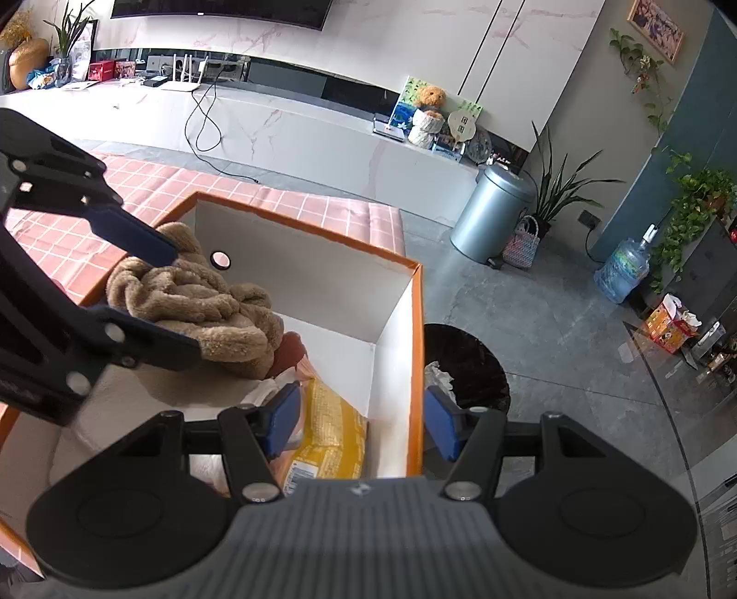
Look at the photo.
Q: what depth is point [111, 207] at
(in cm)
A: 12.9 centimeters
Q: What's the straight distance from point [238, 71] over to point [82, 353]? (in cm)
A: 177.2 centimeters
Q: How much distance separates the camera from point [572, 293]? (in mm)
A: 1618 millimeters
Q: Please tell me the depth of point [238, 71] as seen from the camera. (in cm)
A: 129.9 centimeters
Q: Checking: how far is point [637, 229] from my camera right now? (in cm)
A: 169.9 centimeters
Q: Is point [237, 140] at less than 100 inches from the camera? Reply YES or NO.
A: YES
